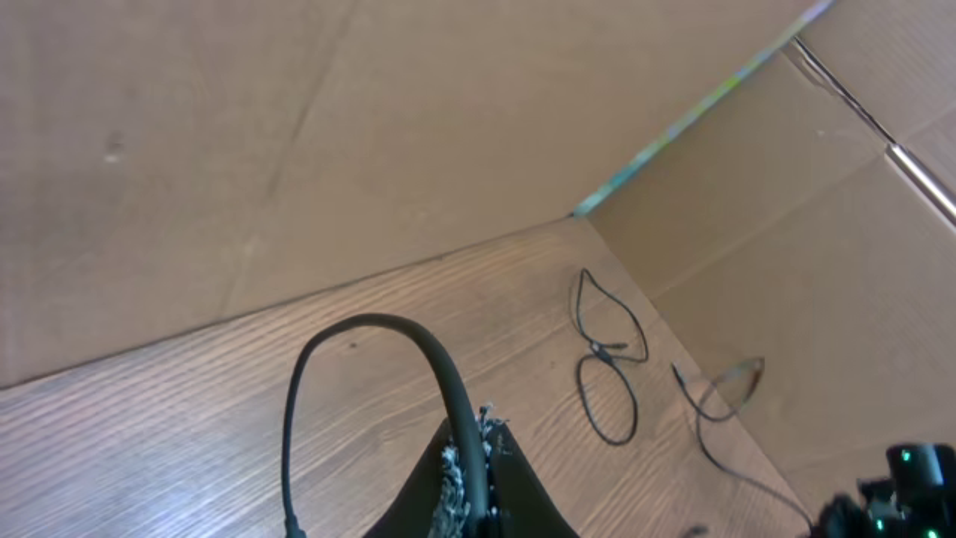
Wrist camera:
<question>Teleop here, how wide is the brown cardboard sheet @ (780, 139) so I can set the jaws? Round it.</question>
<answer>Edge to edge, the brown cardboard sheet @ (780, 139) spans 20 cm.</answer>
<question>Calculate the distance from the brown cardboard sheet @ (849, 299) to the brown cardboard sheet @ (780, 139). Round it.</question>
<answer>The segment joining the brown cardboard sheet @ (849, 299) and the brown cardboard sheet @ (780, 139) has a length of 27 cm.</answer>
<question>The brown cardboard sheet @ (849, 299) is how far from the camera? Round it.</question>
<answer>The camera sees the brown cardboard sheet @ (849, 299) at a depth of 75 cm.</answer>
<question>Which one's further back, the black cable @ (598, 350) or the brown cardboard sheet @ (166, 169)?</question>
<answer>Between the black cable @ (598, 350) and the brown cardboard sheet @ (166, 169), the greater distance from the camera belongs to the black cable.</answer>
